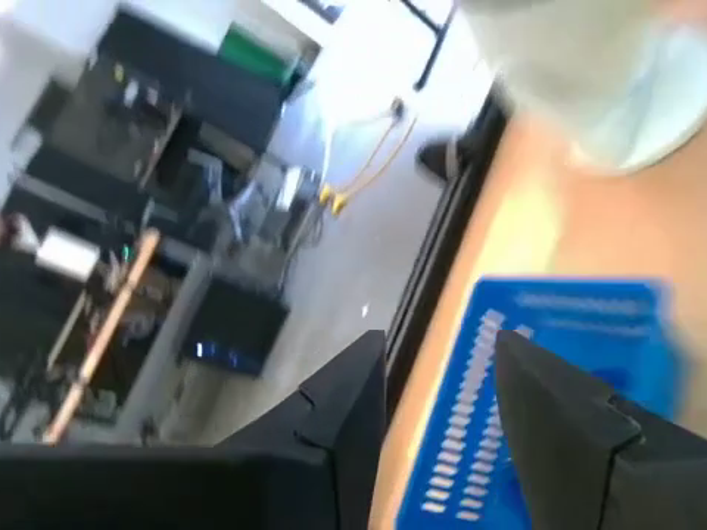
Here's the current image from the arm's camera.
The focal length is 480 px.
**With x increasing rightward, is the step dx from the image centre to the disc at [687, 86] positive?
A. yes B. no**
A

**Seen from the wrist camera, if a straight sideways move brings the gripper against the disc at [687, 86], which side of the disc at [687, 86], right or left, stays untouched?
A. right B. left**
A

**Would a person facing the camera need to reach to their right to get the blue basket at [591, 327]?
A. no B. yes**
A

